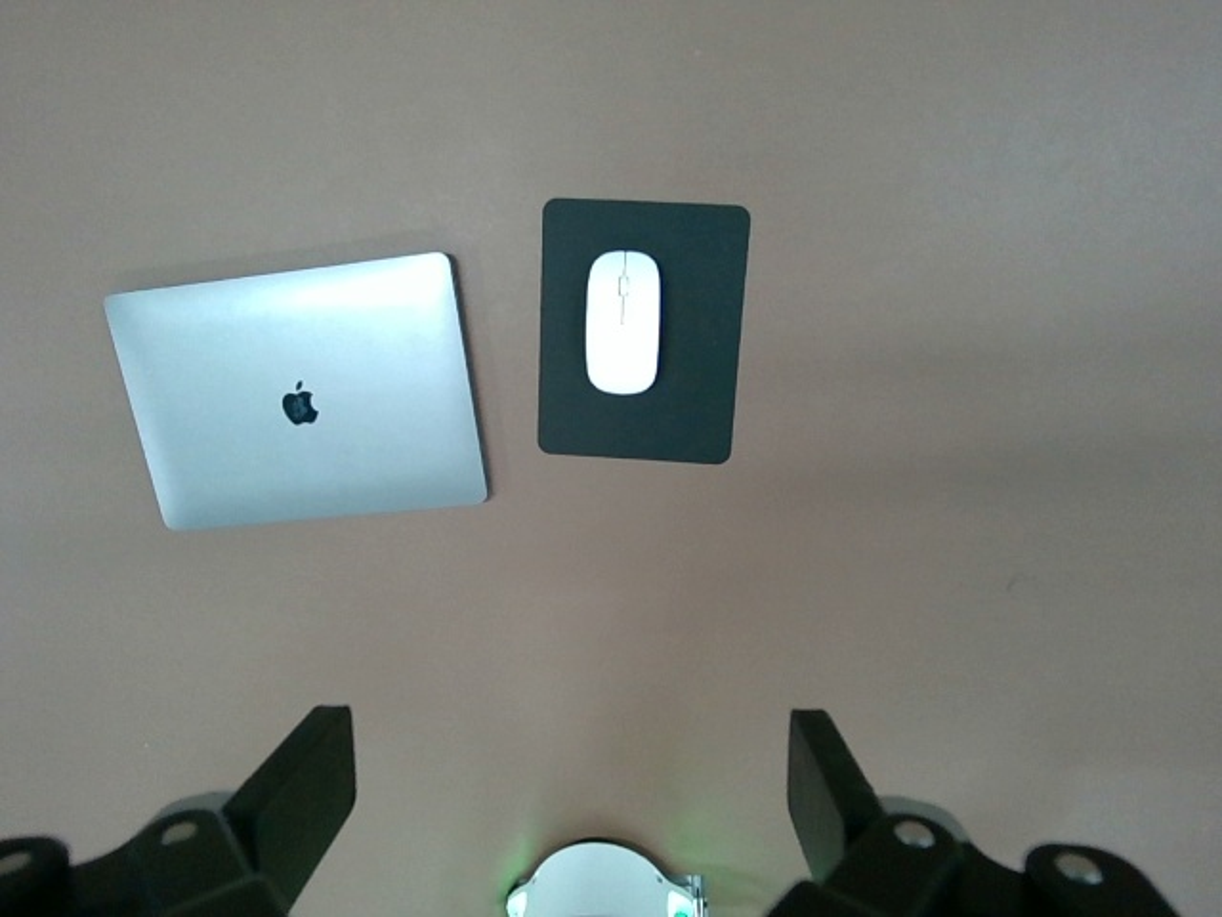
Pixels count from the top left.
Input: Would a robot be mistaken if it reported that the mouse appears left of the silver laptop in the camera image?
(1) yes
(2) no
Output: (1) yes
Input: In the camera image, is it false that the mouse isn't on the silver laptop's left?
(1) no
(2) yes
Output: (1) no
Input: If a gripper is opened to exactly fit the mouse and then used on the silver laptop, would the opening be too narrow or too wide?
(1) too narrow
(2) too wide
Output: (1) too narrow
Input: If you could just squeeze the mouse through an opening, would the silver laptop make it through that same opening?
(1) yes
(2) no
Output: (2) no
